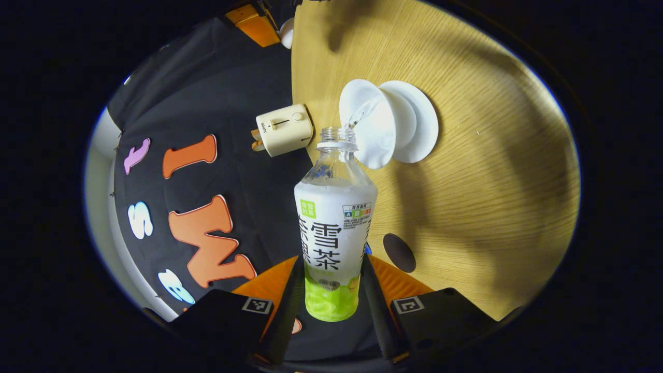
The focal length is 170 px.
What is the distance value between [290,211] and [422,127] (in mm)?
607

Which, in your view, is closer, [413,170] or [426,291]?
[426,291]

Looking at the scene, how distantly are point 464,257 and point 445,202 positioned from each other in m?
0.089

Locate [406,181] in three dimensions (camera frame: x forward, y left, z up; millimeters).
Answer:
(211, -103, 13)

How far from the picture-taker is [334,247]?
0.334 feet

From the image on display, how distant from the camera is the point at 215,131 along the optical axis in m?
0.646

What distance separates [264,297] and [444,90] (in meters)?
0.219

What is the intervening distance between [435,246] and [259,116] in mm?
588

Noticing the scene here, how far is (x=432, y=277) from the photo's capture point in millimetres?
209

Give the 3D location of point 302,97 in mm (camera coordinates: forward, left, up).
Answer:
(488, 101, 359)

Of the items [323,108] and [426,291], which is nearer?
[426,291]

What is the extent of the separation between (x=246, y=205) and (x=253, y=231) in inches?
4.70

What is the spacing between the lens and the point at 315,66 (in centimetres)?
29.3

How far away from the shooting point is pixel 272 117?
461mm

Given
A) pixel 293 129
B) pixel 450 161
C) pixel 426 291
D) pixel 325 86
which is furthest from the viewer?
pixel 293 129

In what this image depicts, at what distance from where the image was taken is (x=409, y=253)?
265 millimetres

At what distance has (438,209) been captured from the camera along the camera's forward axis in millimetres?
168

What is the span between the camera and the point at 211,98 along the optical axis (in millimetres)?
597

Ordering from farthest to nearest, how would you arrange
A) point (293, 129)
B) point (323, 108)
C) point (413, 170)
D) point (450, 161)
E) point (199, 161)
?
point (199, 161), point (293, 129), point (323, 108), point (413, 170), point (450, 161)

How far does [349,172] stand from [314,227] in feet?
0.151

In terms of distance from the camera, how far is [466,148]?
10.6 centimetres

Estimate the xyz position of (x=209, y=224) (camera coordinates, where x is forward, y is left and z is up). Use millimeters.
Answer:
(533, 502, -163)

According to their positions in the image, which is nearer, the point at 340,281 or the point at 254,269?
the point at 340,281
